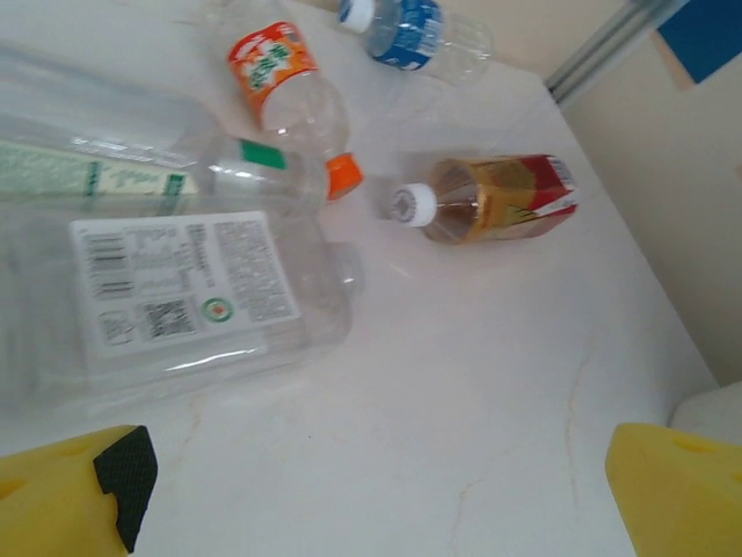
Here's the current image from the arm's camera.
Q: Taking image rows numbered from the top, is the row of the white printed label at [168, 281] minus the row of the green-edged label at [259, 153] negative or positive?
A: Positive.
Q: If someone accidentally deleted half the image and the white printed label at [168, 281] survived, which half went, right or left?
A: Right.
